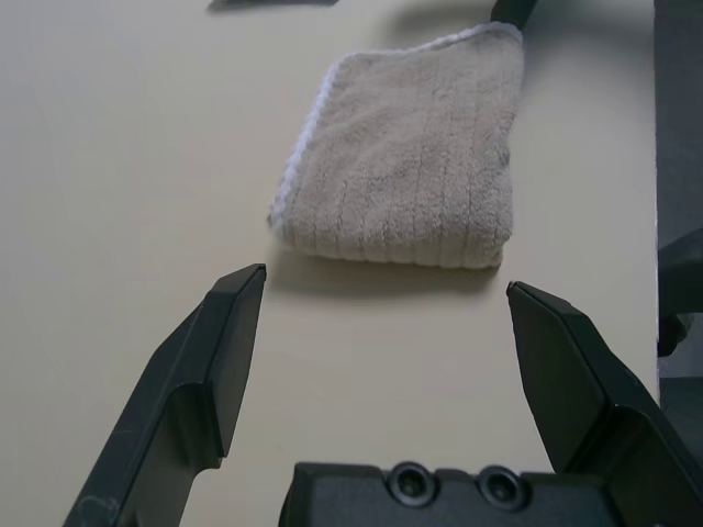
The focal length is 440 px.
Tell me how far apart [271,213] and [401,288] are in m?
0.082

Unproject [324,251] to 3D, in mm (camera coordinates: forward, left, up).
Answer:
(238, 15, 8)

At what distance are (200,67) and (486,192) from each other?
330 millimetres

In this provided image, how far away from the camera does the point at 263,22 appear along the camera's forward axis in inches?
16.85

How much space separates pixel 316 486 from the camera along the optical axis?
60mm

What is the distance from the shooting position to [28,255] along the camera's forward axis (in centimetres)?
33.4

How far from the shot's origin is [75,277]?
309 millimetres

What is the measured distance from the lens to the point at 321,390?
22.2 centimetres

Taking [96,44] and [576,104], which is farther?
[96,44]

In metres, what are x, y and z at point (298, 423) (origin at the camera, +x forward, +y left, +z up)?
(0.218, 0.027, -0.079)

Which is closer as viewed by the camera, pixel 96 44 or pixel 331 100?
pixel 331 100

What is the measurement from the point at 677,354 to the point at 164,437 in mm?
218

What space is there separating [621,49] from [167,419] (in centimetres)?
35.6

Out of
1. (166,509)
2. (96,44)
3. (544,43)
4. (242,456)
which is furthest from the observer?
(96,44)

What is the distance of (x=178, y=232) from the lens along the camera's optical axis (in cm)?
30.4

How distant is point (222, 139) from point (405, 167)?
7.05 inches

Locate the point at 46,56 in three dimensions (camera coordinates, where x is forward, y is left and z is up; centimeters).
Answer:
(48.9, 34.6, 23.9)

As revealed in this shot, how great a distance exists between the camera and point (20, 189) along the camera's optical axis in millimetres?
381

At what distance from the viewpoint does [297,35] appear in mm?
397

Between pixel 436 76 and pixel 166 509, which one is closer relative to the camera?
pixel 166 509

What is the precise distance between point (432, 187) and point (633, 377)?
14.9 cm

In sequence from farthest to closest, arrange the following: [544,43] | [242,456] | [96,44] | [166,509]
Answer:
1. [96,44]
2. [544,43]
3. [242,456]
4. [166,509]

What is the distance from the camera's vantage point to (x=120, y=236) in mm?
317
